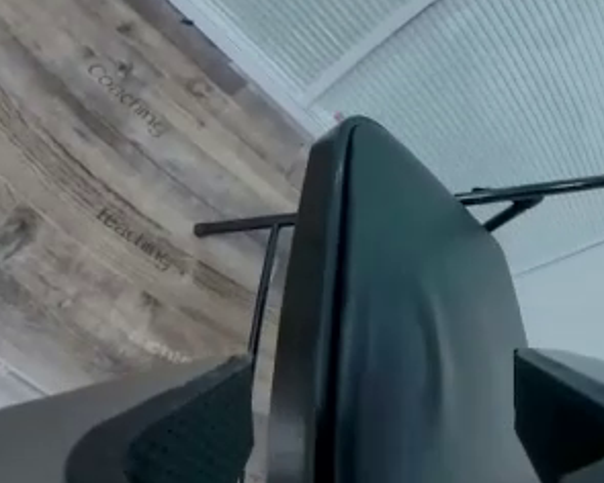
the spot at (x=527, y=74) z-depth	0.59 m.
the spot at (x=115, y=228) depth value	0.52 m.
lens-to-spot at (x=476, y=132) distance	0.77 m.
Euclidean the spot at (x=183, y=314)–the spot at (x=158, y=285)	0.06 m.
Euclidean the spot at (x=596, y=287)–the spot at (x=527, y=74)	0.93 m.
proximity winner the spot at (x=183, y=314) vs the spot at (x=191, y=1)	The spot at (x=183, y=314).
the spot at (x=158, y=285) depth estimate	0.53 m.
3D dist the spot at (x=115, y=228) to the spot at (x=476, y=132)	0.91 m.
